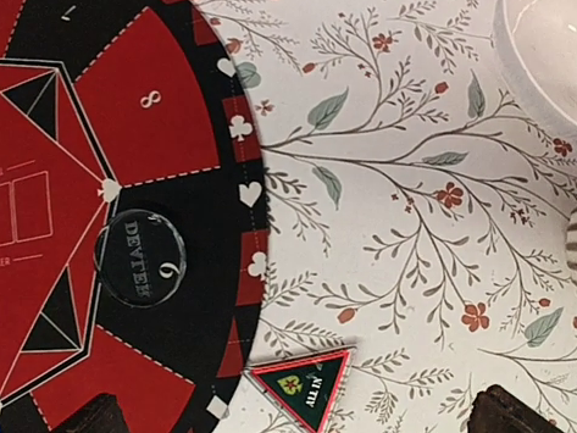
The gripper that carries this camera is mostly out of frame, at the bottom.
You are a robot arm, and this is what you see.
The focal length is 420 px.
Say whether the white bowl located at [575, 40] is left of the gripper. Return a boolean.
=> false
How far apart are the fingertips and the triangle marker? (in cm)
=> It measures 14.6 centimeters.
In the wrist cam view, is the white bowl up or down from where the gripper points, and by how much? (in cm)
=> Approximately 9.4 centimeters up.
